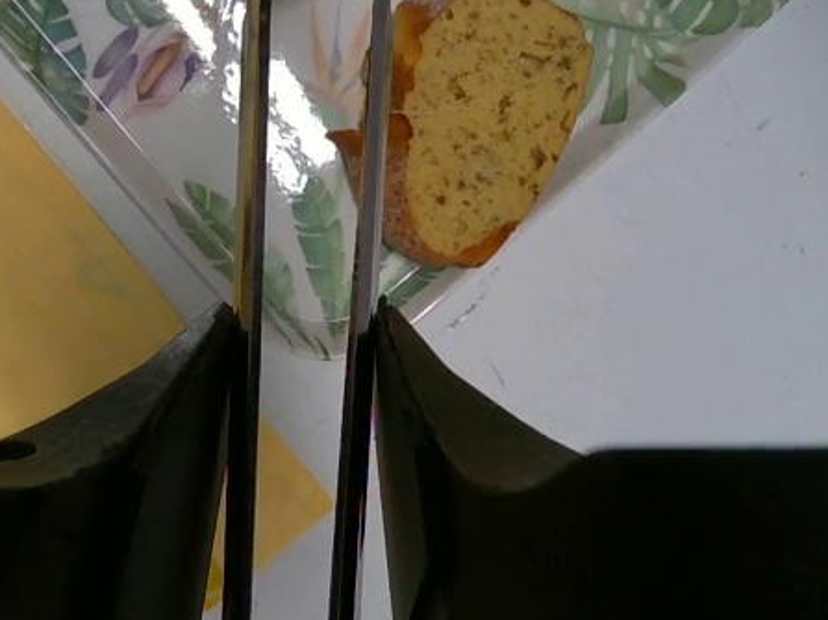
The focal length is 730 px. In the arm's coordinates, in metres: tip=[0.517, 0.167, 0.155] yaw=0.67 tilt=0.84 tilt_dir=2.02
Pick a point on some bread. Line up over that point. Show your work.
Bread: pixel (489, 60)
Spot straight below the gripper: (238, 256)
Offset right in the picture ~ 0.088 m
Offset up in the picture ~ 0.074 m
Picture right, in the arm's axes = (cos(yaw), sin(yaw)) = (cos(0.67), sin(0.67)) = (0.784, 0.621)
Picture up, in the arm's axes = (-sin(yaw), cos(yaw)) = (-0.621, 0.784)
Move = offset right * picture right + offset up * picture up = 0.088 * (0.784, 0.621) + 0.074 * (-0.621, 0.784) = (0.023, 0.113) m
New position = tip + move = (0.517, 0.167) + (0.023, 0.113) = (0.540, 0.280) m
Length of the move = sqrt(0.023**2 + 0.113**2) = 0.115 m
Lined up before moving (within 0.02 m)? 0.115 >= 0.02, so no
